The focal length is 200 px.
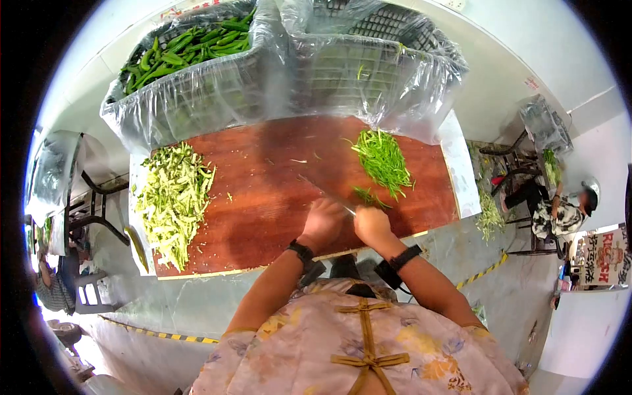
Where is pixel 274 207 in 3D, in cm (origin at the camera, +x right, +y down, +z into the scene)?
(-14.8, -0.4, 48.7)

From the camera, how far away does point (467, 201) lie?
0.64 metres

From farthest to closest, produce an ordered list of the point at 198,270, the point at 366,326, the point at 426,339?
the point at 198,270 > the point at 366,326 > the point at 426,339

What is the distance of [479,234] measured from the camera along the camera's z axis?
148.2 centimetres

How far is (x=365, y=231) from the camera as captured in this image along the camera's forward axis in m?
0.41

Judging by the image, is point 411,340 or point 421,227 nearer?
point 411,340

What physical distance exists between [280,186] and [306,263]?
0.21 meters

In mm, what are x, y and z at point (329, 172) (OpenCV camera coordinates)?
(-11, -97, 532)

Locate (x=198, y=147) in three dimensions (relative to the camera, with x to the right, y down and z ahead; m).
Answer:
(-0.385, -0.176, 0.463)

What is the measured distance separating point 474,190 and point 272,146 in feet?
2.40

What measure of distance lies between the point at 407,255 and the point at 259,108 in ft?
1.67

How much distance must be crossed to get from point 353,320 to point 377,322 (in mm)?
36

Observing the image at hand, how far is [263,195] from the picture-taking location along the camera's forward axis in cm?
48.8

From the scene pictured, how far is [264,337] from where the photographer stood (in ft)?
0.65

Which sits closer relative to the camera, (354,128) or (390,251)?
(390,251)

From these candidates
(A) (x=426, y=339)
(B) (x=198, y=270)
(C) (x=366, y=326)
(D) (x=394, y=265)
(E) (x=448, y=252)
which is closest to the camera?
(A) (x=426, y=339)

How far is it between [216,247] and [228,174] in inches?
7.60

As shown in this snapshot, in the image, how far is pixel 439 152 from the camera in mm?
625

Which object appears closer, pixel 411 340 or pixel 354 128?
pixel 411 340

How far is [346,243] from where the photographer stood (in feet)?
1.67

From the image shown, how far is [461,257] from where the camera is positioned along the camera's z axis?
1423 mm

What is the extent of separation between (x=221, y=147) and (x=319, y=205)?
32.0 cm

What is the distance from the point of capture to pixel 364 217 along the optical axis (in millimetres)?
413
